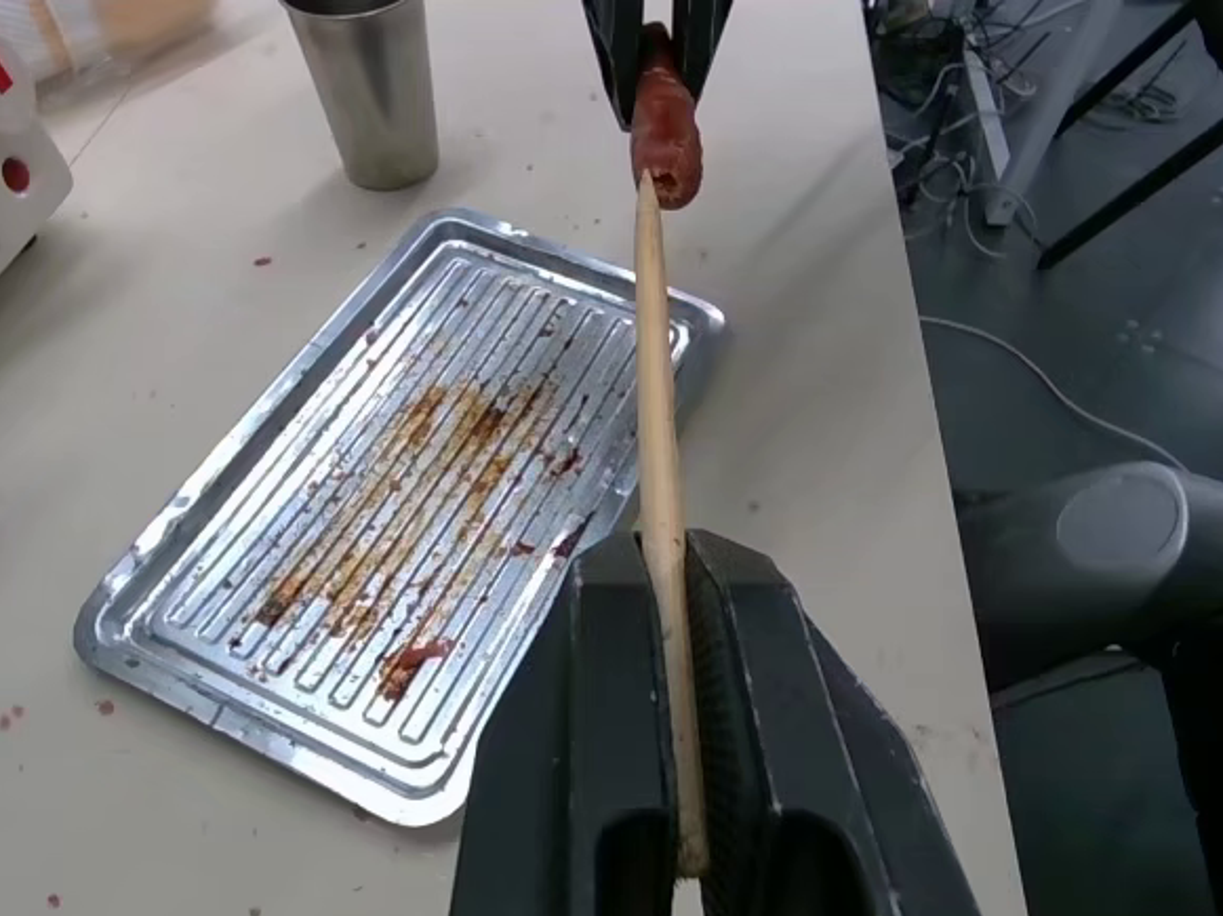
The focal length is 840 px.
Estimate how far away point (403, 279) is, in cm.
33.5
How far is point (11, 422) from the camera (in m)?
0.306
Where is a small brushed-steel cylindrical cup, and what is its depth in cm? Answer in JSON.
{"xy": [365, 47], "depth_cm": 32.8}
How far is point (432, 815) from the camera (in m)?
0.213
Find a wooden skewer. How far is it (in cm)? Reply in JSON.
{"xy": [659, 468], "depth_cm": 10.6}
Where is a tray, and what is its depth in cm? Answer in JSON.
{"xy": [333, 599], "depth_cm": 25.2}
